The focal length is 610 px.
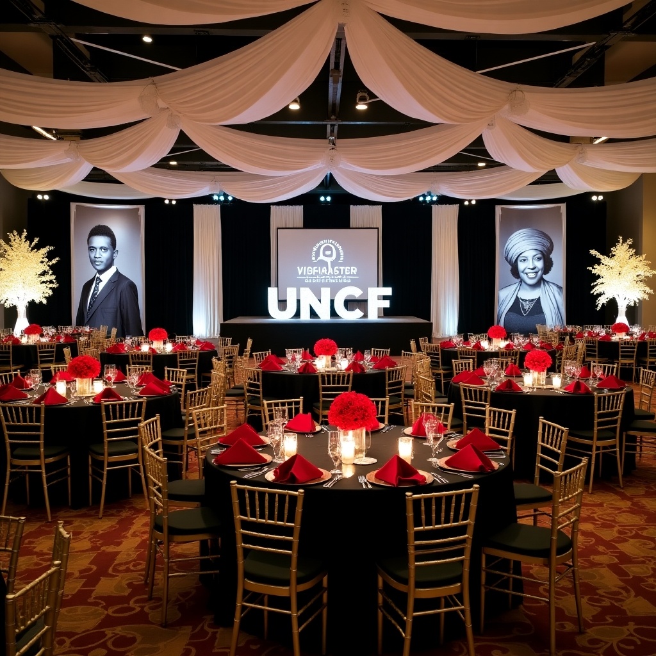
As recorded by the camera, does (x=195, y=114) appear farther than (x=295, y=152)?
No

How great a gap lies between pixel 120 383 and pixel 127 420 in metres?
1.57

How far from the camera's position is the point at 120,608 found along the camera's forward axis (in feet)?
11.8

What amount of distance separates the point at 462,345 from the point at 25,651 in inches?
343

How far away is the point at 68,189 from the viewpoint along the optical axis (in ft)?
44.4

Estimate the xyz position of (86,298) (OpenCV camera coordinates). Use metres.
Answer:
(-6.65, -0.80, 16.89)

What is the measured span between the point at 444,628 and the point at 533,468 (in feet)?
10.4

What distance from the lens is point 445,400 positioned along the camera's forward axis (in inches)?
300

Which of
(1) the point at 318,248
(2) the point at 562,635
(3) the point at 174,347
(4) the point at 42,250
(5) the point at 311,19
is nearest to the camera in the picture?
(2) the point at 562,635

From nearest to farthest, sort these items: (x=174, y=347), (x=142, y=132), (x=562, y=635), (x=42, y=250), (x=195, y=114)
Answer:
(x=562, y=635) → (x=195, y=114) → (x=142, y=132) → (x=174, y=347) → (x=42, y=250)

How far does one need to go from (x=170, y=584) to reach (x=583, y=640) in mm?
2464

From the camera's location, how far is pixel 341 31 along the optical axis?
646 cm

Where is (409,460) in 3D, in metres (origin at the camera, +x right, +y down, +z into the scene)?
(0.49, 0.79, 3.68)

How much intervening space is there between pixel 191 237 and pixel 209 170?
337 cm

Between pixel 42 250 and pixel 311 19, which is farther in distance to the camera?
pixel 42 250

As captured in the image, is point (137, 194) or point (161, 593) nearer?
point (161, 593)

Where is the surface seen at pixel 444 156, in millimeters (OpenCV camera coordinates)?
(1525, -2235, 8016)

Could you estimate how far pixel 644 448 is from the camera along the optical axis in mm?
7117

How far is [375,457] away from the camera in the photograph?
3816 millimetres

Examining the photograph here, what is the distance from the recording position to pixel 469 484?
3299 millimetres

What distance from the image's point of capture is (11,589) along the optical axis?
2.22 metres

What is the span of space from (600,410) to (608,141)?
8.38m

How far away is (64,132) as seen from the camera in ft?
36.5
